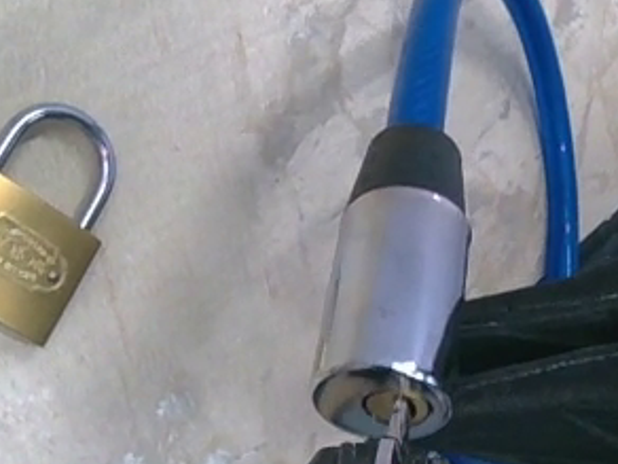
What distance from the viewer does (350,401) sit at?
150 mm

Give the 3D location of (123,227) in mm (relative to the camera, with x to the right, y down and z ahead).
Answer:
(-50, 0, 259)

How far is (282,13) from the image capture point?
296 millimetres

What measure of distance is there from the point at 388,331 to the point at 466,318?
0.034 m

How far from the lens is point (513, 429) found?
0.173 metres

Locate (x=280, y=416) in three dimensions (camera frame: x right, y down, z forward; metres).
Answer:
(-0.009, 0.059, 0.291)

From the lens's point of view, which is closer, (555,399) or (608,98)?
(555,399)

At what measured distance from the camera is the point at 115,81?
259 millimetres

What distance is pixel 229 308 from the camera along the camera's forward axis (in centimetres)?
28.0

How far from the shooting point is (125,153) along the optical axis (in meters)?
0.260

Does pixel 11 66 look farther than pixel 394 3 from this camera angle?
No

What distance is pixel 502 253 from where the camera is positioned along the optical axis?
36.2 centimetres

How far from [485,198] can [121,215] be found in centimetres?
15.5

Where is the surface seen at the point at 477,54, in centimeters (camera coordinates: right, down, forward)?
(6.6, -6.9, 35.5)

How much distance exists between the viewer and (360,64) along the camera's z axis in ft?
1.037

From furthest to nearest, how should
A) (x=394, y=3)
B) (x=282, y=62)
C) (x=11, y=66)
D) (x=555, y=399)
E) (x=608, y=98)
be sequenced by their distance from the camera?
(x=608, y=98), (x=394, y=3), (x=282, y=62), (x=11, y=66), (x=555, y=399)

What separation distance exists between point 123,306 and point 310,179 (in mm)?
76

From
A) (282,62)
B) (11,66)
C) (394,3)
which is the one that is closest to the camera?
(11,66)

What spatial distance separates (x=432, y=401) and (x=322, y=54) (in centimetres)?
18.1

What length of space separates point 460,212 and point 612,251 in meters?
0.271

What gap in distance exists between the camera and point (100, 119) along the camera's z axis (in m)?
0.257

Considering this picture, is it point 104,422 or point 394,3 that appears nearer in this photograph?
point 104,422

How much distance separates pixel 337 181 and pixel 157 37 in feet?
0.246
